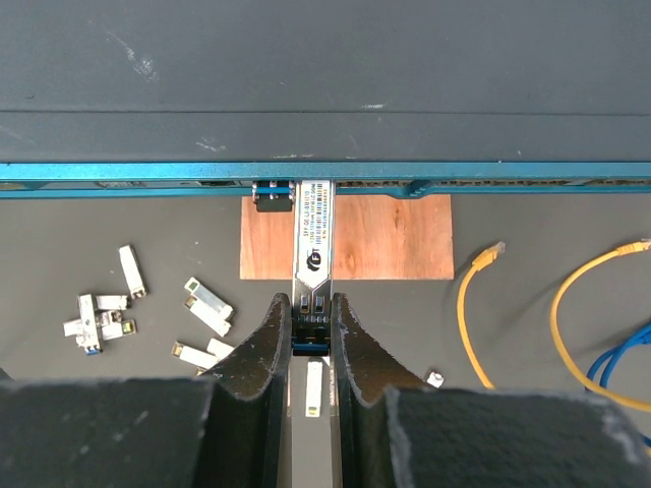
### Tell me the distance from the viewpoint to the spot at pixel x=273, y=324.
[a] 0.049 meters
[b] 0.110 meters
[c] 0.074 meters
b

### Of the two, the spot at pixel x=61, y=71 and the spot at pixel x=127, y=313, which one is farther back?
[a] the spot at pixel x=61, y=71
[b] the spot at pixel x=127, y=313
b

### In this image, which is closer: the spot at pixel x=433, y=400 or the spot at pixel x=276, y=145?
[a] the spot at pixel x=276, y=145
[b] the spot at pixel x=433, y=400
b

